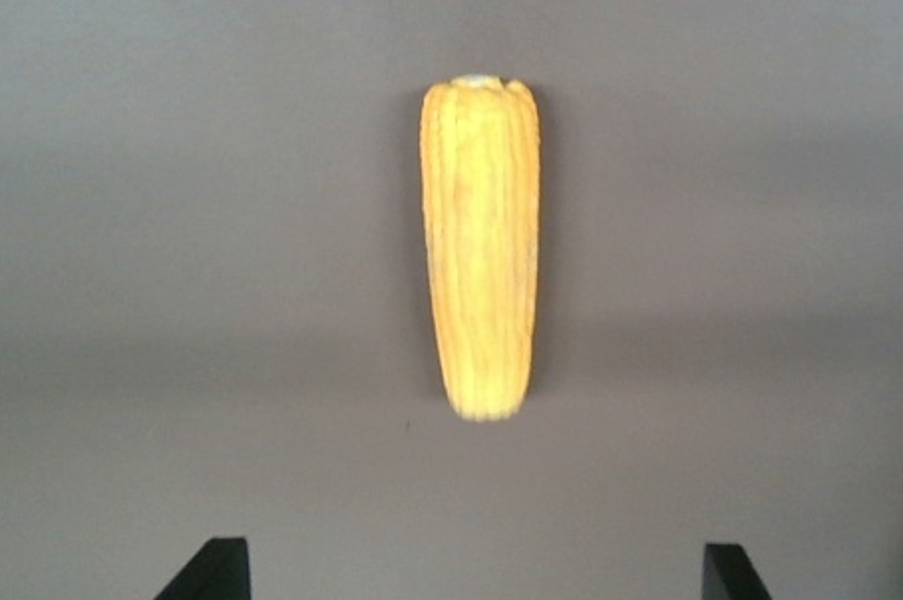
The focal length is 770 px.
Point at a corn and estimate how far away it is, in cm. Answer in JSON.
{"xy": [478, 130], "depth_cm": 31.2}
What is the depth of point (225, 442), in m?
0.402
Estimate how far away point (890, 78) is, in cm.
35.1
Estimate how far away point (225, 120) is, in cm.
35.3
